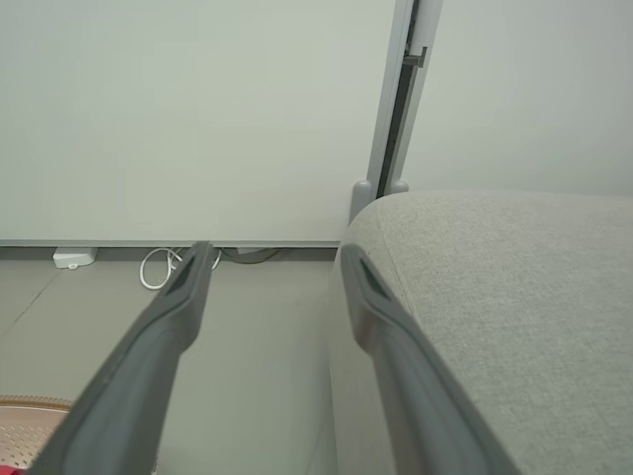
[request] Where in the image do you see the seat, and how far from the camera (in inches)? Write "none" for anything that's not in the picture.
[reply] x=523, y=298, 10 inches
